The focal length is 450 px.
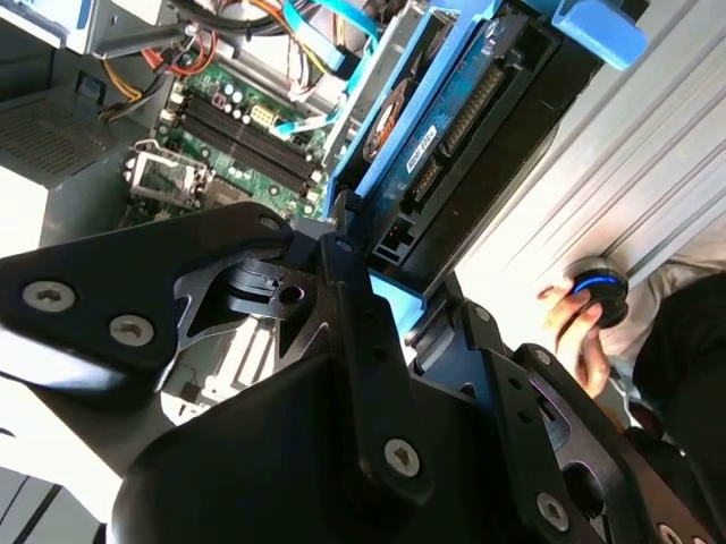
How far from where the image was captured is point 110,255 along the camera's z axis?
77 millimetres

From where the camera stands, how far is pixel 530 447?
0.078 metres

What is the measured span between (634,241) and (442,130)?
445 millimetres

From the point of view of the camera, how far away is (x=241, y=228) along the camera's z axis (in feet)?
0.340

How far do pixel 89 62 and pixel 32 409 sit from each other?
46.4 cm

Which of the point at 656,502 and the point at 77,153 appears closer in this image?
the point at 656,502

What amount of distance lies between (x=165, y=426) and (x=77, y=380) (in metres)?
0.014

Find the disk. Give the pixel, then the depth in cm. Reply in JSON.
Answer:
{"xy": [454, 113], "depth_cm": 11.4}

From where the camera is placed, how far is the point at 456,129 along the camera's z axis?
0.115 meters

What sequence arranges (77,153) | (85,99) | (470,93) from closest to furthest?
1. (470,93)
2. (77,153)
3. (85,99)

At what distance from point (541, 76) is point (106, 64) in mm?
373

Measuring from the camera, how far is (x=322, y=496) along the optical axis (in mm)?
60

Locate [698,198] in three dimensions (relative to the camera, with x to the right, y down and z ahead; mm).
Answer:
(334, -70, 439)

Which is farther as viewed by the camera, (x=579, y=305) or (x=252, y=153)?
(x=579, y=305)

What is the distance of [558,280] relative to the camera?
50.7cm

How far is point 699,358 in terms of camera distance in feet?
2.195

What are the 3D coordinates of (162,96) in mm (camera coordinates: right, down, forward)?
(-186, -162, 418)

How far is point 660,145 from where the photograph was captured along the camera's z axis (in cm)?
41.8
